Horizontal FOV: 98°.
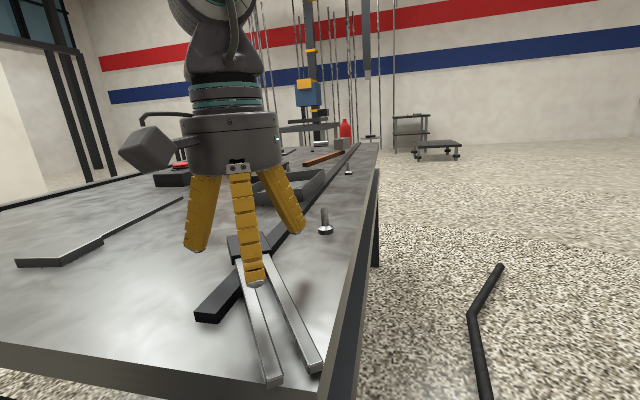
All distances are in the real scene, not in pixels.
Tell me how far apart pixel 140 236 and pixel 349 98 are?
7.50 m

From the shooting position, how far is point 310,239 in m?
0.43

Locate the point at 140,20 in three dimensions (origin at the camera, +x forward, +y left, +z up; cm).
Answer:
(870.1, 561.4, 561.4)

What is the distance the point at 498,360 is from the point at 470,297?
426mm

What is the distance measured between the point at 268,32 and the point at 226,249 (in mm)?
9015

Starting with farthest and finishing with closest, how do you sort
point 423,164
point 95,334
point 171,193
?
point 423,164, point 171,193, point 95,334

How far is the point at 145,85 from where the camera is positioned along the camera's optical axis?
931.9 cm

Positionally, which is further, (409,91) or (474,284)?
(409,91)

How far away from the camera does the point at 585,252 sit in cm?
192.0

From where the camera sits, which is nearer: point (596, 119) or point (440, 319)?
point (440, 319)

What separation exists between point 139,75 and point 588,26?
12.51 metres

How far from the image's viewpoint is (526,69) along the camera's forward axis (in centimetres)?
688.5

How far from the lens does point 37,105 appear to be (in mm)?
7869

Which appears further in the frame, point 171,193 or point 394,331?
point 394,331

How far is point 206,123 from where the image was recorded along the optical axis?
22.2 centimetres

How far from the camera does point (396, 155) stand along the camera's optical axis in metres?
6.77

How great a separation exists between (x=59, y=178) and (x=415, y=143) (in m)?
9.05

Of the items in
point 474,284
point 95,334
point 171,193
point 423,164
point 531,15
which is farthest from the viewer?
point 531,15

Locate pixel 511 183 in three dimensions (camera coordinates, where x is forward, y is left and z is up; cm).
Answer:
(368.6, -253.7, 21.9)

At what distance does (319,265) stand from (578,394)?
4.267 feet

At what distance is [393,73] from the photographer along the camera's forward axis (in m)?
7.02

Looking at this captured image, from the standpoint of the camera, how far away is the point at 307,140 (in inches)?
340.14

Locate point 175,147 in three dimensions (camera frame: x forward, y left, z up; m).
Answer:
(0.207, 0.108, 0.039)
